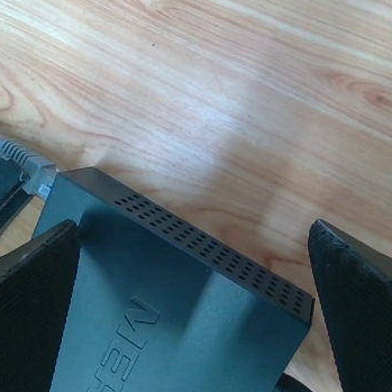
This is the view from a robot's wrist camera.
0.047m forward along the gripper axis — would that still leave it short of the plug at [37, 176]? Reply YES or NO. NO
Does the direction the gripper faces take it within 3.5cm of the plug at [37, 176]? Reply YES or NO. NO
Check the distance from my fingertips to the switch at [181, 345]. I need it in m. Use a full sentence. Measured at the fingertips, my distance to the switch at [181, 345] is 0.036m.
